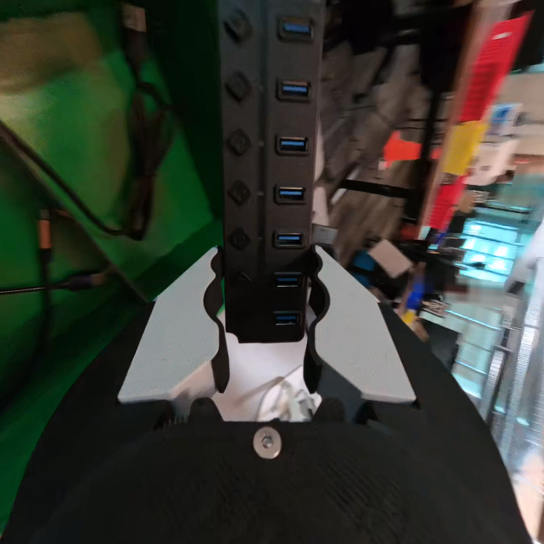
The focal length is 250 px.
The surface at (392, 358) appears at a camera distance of 2.8 inches.
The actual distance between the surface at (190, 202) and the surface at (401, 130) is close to 144.3 inches.
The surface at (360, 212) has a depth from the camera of 114.0 inches.
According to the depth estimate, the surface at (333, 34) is 55.6 inches from the camera.
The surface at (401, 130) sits 120.9 inches from the camera.
